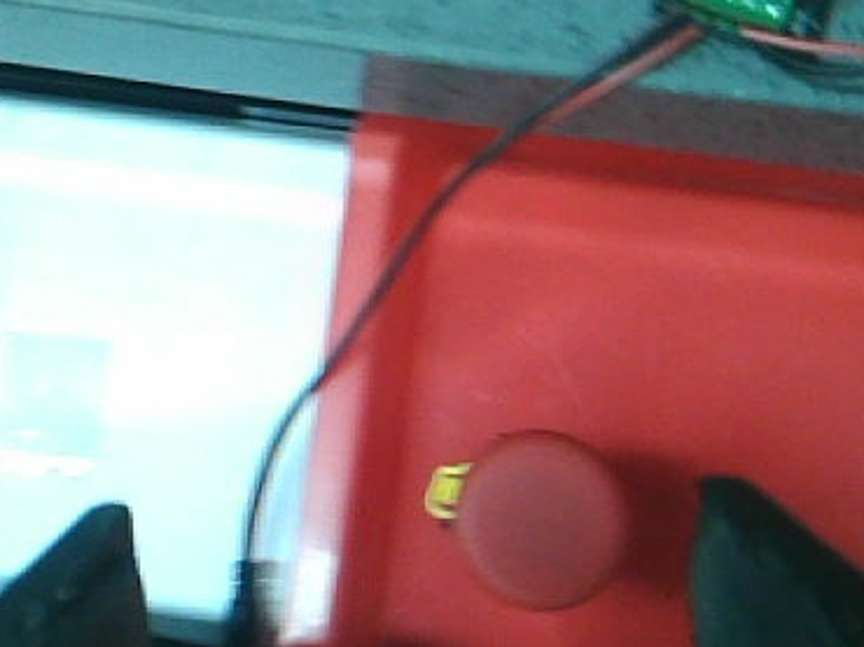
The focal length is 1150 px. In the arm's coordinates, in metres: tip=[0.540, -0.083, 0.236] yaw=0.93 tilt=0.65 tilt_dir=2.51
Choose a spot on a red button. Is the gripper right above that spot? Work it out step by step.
Red button: at (542, 517)
Spot straight below the gripper: (440, 601)
Error right in the picture ≈ 0.023 m
Error up in the picture ≈ 0.016 m
Picture right, in the arm's axes = (cos(yaw), sin(yaw)) = (cos(0.93), sin(0.93)) = (0.598, 0.802)
Picture up, in the arm's axes = (-sin(yaw), cos(yaw)) = (-0.802, 0.598)
Move = error right × picture right + error up × picture up = 0.023 × (0.598, 0.802) + 0.016 × (-0.802, 0.598) = (0.001, 0.028) m
New position = tip + move = (0.540, -0.083) + (0.001, 0.028) = (0.541, -0.055) m
Length of the move = √(0.001² + 0.028²) = 0.028 m
Lined up (within 0.02 m)? 0.028 ≥ 0.02, so no
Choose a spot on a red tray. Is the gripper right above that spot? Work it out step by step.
Red tray: at (790, 367)
Spot straight below the gripper: (440, 601)
Error right in the picture ≈ 0.100 m
Error up in the picture ≈ 0.061 m
Picture right, in the arm's axes = (cos(yaw), sin(yaw)) = (cos(0.93), sin(0.93)) = (0.598, 0.802)
Picture up, in the arm's axes = (-sin(yaw), cos(yaw)) = (-0.802, 0.598)
Move = error right × picture right + error up × picture up = 0.100 × (0.598, 0.802) + 0.061 × (-0.802, 0.598) = (0.011, 0.117) m
New position = tip + move = (0.540, -0.083) + (0.011, 0.117) = (0.551, 0.034) m
Length of the move = √(0.011² + 0.117²) = 0.118 m
Lined up (within 0.02 m)? 0.118 ≥ 0.02, so no
